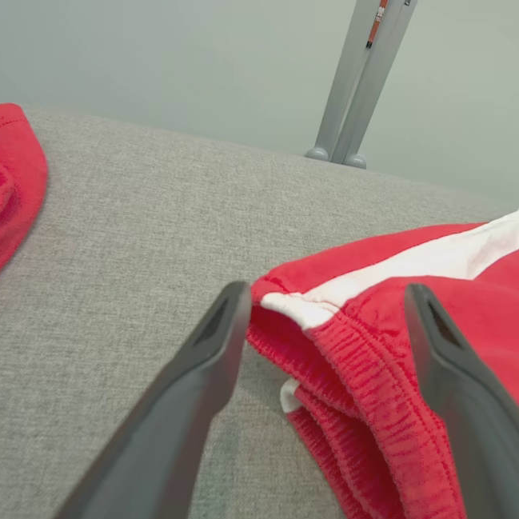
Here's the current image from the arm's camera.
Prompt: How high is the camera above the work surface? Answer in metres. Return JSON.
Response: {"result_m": 0.150}

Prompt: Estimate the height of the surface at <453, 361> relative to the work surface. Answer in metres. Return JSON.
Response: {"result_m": 0.093}

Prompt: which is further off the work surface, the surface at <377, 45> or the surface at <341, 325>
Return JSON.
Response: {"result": "surface at <341, 325>"}

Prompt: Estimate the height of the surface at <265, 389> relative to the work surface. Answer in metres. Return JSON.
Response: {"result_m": 0.000}

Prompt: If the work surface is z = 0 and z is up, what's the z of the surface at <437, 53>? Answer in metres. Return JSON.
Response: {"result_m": 0.040}

